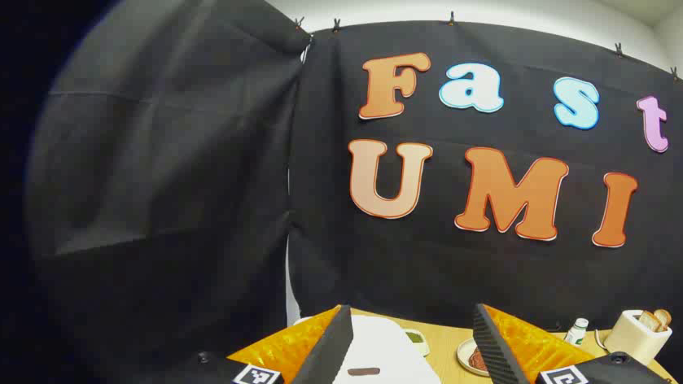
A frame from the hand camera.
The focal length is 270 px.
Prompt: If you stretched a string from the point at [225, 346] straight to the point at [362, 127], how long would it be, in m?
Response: The distance is about 1.100 m.

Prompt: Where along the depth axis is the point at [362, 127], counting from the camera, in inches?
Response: Depth: 39.2 in.

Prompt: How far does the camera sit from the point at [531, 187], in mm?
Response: 671 mm or so.

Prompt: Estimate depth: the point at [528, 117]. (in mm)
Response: Its depth is about 685 mm.

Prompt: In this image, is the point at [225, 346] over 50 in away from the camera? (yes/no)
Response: no

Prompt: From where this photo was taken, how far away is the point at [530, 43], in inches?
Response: Its depth is about 26.5 in.

